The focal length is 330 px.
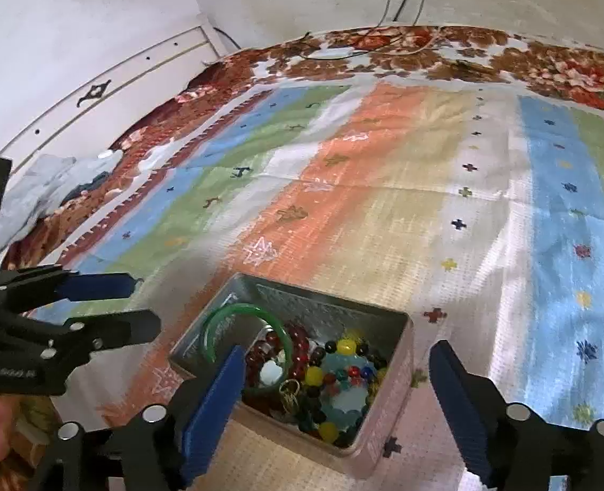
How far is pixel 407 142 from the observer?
0.463m

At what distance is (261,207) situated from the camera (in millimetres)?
427

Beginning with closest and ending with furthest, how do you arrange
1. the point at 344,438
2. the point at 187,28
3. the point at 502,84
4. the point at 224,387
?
the point at 224,387 → the point at 344,438 → the point at 502,84 → the point at 187,28

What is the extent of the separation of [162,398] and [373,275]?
228mm

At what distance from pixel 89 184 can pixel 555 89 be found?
1.131m

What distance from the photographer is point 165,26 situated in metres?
1.018

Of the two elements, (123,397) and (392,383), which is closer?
(392,383)

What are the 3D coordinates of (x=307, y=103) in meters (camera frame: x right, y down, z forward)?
(0.005, -0.318, 0.686)

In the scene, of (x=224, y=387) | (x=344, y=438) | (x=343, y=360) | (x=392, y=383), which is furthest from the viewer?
(x=343, y=360)

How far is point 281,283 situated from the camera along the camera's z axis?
0.760 ft

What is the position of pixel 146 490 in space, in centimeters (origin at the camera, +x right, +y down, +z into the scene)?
(-3.4, 4.8, 4.7)

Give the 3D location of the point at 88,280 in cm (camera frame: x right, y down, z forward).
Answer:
(-15.3, 2.1, 19.6)

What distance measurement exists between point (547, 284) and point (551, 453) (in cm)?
25.2

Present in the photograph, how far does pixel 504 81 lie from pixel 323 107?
43.9 cm

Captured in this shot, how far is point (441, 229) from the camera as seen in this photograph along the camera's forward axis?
320mm

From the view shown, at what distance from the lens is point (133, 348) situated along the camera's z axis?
0.970 ft

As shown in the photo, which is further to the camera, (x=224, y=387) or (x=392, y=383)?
(x=392, y=383)

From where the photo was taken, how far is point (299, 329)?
0.851 feet

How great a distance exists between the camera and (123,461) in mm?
54

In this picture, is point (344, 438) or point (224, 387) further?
point (344, 438)

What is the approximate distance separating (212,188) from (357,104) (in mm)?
333

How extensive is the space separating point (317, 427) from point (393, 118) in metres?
0.510

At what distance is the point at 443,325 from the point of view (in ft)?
0.789
